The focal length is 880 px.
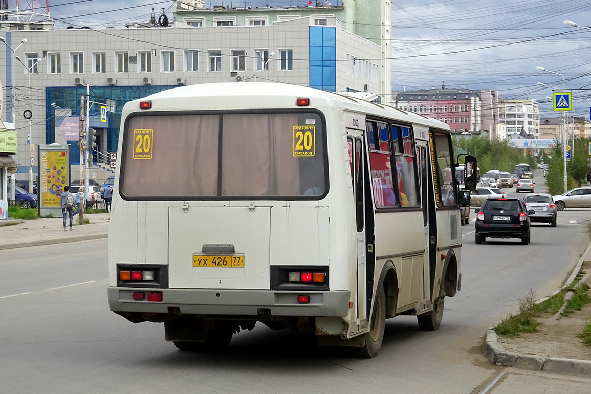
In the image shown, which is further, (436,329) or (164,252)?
(436,329)

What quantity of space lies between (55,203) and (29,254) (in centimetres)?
1879

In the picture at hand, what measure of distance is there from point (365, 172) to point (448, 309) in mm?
5791

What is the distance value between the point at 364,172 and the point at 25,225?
29755 millimetres

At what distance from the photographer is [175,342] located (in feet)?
29.9

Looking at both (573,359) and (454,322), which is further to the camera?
(454,322)

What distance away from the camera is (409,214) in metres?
9.87

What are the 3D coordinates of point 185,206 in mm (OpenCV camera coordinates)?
(-999, 86, 8058)

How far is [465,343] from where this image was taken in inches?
411

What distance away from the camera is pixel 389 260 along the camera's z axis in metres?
9.05

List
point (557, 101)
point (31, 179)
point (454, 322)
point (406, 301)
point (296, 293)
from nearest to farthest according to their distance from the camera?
point (296, 293) → point (406, 301) → point (454, 322) → point (557, 101) → point (31, 179)

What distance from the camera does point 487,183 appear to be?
260 feet

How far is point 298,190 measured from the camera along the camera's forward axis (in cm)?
792

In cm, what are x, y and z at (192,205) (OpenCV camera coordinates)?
(-94, 8, 807)

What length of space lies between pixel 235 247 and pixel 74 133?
52.6 m

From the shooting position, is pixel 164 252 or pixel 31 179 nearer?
pixel 164 252

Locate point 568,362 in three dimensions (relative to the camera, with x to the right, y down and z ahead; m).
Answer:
(2.54, 1.54, 8.23)

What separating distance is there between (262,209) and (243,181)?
0.32 m

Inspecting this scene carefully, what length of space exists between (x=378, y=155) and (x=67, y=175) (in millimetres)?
34194

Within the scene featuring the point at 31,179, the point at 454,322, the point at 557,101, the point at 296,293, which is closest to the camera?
the point at 296,293

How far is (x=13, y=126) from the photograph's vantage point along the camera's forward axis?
3820cm

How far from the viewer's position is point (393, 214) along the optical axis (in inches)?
366

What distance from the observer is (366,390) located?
24.2 feet
